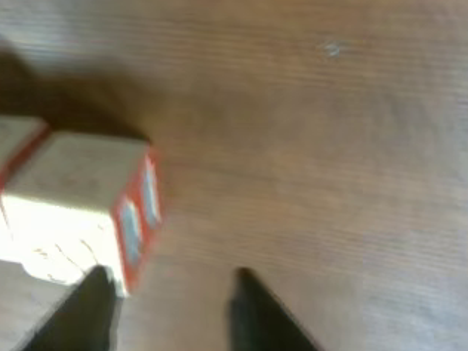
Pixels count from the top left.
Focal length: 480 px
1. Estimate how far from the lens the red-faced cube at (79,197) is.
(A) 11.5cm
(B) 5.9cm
(A) 11.5cm
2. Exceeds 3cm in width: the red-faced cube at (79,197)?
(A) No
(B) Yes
(B) Yes
